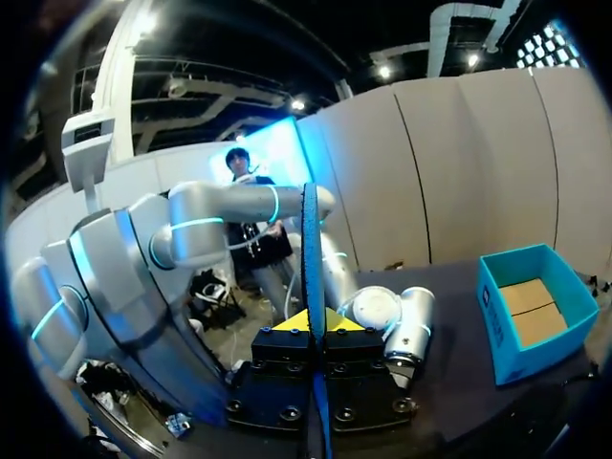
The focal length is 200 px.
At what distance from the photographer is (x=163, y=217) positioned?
0.495 meters

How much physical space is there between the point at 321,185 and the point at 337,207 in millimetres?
296

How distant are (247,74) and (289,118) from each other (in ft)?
9.781

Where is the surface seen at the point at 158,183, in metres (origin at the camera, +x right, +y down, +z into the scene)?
(-2.252, -0.726, 2.075)

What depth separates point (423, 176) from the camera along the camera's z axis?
4.953ft

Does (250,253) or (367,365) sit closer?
(367,365)

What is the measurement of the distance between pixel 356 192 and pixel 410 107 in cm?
97.8

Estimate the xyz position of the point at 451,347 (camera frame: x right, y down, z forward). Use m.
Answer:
(0.347, 0.296, 0.383)

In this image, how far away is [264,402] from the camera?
5.0cm

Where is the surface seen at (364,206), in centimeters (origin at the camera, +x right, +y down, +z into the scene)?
(44.1, -28.3, 191.6)

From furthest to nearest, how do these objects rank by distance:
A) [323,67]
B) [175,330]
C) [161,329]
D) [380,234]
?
[323,67] > [380,234] > [175,330] > [161,329]

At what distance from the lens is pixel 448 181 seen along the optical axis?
4.632 feet

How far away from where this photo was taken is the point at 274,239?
4.796 feet

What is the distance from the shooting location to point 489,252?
1.407 metres

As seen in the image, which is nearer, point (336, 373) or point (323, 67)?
point (336, 373)

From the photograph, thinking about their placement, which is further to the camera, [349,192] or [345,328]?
[349,192]

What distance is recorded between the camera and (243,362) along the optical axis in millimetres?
1016

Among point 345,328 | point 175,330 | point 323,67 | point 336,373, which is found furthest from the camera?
point 323,67

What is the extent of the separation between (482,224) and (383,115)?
4.295 feet

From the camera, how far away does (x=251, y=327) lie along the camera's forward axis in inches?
76.92

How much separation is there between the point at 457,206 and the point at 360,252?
3.731 ft

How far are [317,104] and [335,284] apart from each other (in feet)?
17.066

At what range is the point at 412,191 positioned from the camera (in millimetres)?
1608
